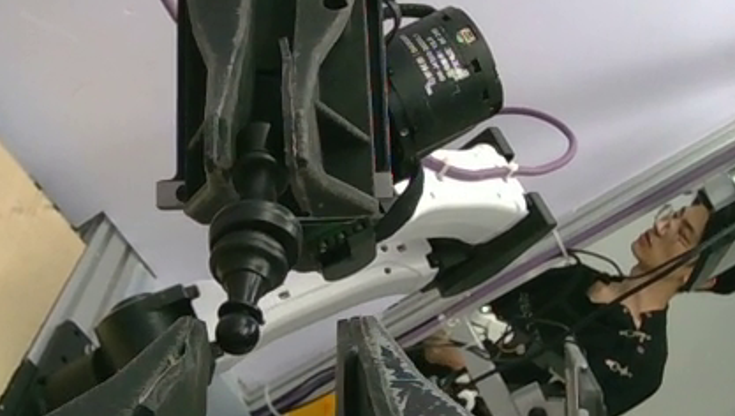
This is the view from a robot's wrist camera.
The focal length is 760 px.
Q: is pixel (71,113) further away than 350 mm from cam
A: Yes.
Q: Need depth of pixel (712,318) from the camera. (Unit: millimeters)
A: Approximately 2882 mm.
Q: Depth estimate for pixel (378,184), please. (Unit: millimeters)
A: That's 257 mm.
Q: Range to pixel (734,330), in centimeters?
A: It's roughly 291.0 cm from the lens.
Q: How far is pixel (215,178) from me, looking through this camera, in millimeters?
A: It's roughly 178 mm from the lens.
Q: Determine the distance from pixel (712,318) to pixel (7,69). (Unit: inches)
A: Best guess: 108.1 in.
